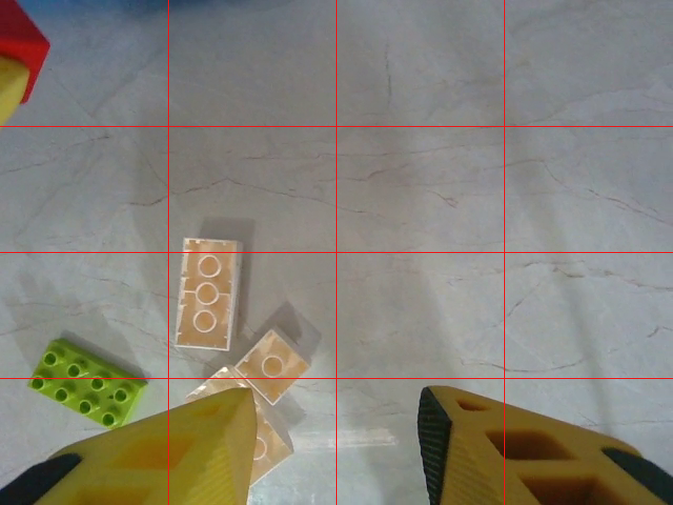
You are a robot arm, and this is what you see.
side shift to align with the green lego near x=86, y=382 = Left 15.1 cm
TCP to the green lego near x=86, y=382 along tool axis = 12.0 cm
